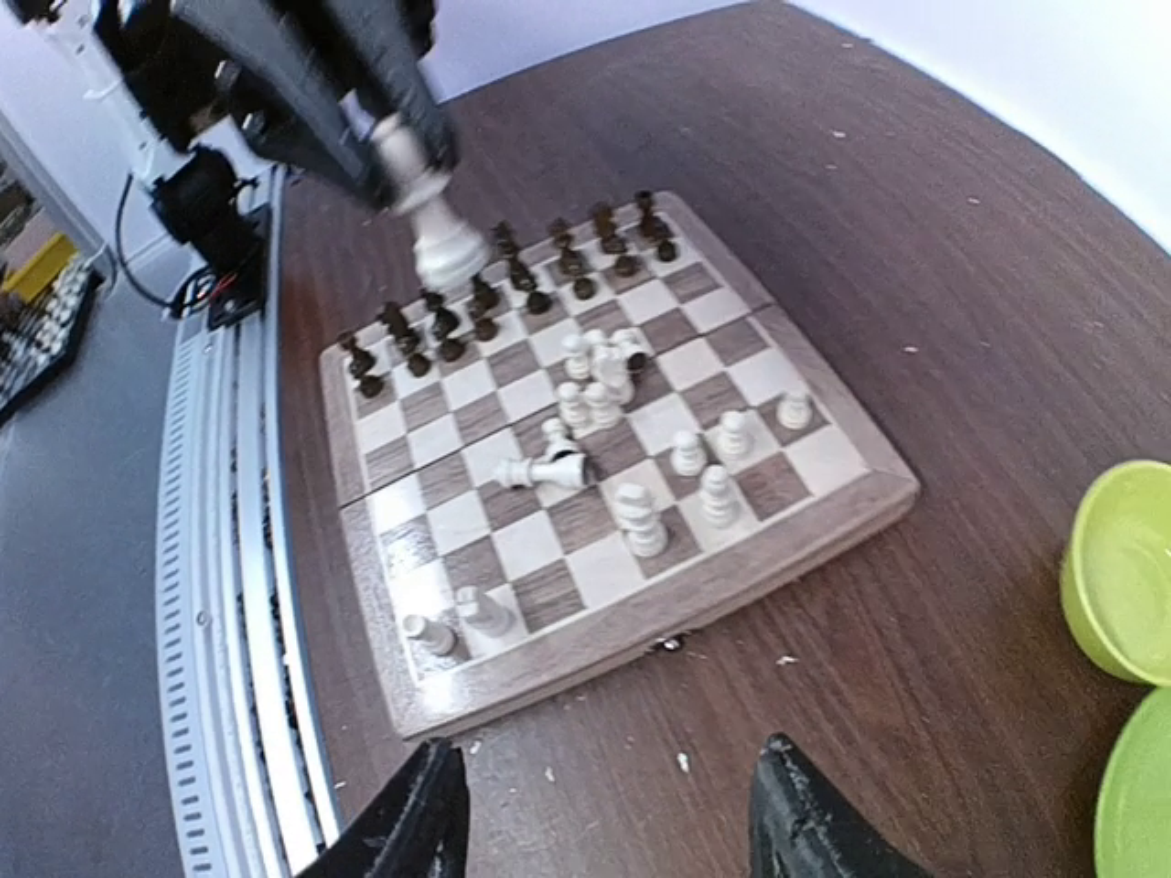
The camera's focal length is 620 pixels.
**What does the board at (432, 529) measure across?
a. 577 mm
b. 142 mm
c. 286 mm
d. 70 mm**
c

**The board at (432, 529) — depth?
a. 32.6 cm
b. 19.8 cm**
a

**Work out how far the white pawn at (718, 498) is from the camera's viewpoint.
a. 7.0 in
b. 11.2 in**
b

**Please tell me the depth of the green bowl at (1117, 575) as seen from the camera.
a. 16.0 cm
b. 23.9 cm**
b

